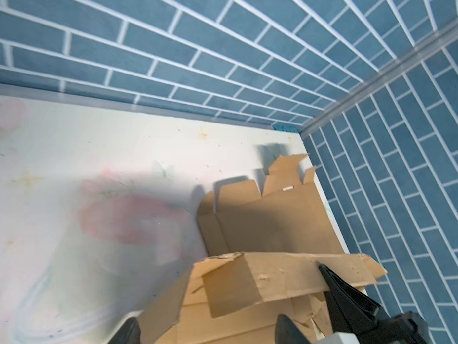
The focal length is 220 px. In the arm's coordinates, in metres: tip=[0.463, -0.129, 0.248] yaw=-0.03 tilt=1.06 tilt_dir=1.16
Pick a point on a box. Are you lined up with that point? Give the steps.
Box: pixel (270, 236)
Where the gripper would land, going straight down: (91, 323)
Error right in the image: about 0.343 m
Error up in the image: about 0.159 m
Image right, in the arm's axes = (cos(yaw), sin(yaw)) = (cos(-0.03), sin(-0.03)) = (1.000, -0.030)
Image up, in the arm's axes = (-sin(yaw), cos(yaw)) = (0.030, 1.000)
Move = error right * image right + error up * image up = 0.343 * (1.000, -0.030) + 0.159 * (0.030, 1.000) = (0.348, 0.149) m
Target = tip + move = (0.463, -0.129) + (0.348, 0.149) = (0.811, 0.020) m
Length of the move = sqrt(0.348^2 + 0.149^2) = 0.379 m
Lined up (within 0.02 m)? 0.379 >= 0.02, so no
